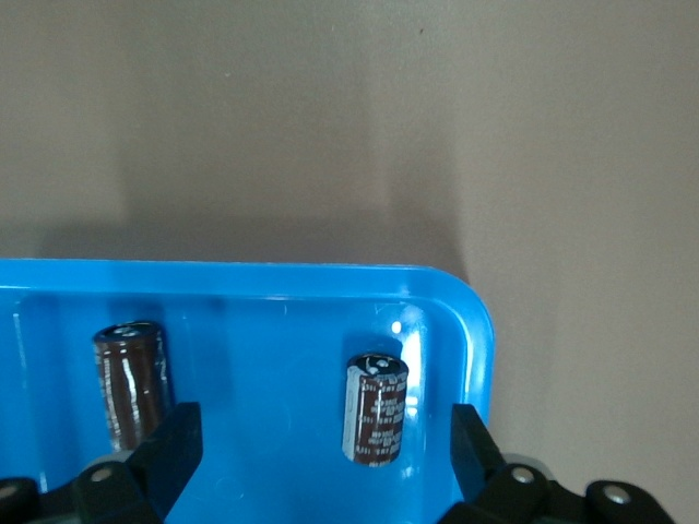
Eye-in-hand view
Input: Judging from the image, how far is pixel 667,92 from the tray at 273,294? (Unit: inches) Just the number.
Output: 7.8
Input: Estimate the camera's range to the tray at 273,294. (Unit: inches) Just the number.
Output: 7.1
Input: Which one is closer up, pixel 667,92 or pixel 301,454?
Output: pixel 667,92
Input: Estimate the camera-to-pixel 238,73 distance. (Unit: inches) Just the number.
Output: 7.6
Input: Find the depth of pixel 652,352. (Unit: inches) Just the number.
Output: 8.5
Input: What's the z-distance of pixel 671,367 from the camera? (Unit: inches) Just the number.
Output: 8.6
